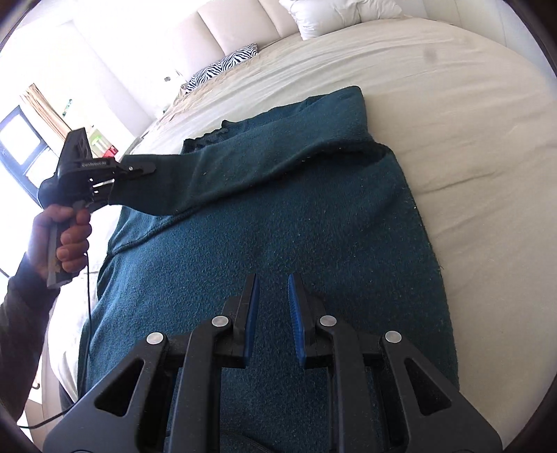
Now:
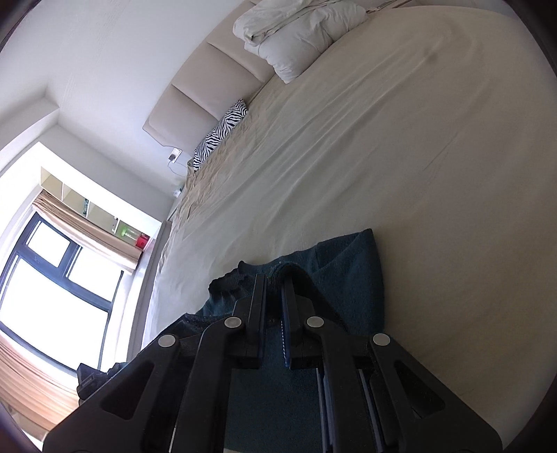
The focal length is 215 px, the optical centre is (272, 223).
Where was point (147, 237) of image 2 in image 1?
[115, 151]
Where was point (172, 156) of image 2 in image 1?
[168, 78]
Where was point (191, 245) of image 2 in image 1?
[167, 135]
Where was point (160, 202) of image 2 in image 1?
[139, 119]
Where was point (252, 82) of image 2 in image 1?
[271, 33]
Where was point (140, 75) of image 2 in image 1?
out of view
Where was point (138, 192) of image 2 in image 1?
[122, 104]
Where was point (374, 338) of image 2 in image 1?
on the gripper
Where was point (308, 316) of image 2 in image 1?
on the gripper
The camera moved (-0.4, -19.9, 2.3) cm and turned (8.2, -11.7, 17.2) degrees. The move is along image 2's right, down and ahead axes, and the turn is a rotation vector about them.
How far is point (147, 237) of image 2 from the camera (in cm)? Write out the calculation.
In image 1: (115, 151)
Lens distortion: too large to triangulate
Depth ≈ 241.1 cm
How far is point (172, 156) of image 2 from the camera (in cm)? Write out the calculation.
In image 1: (168, 78)
Lens distortion: too large to triangulate
Depth ≈ 200.9 cm
